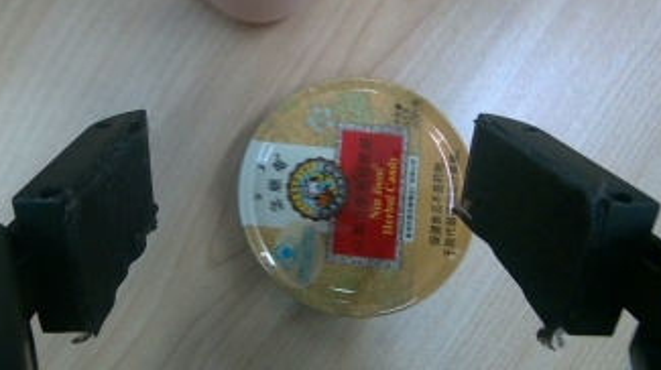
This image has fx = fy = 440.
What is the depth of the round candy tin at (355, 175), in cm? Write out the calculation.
Physical size ≈ 6.8 cm
Opposite edges: (355, 80), (355, 316)
Size in the image = 316 - 80 = 236 px
Distance = focal length · physical size / size in the image = 440 · 6.8 / 236 = 12.7 cm
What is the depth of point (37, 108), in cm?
16.1
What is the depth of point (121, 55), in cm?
16.2
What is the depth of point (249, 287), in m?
0.149
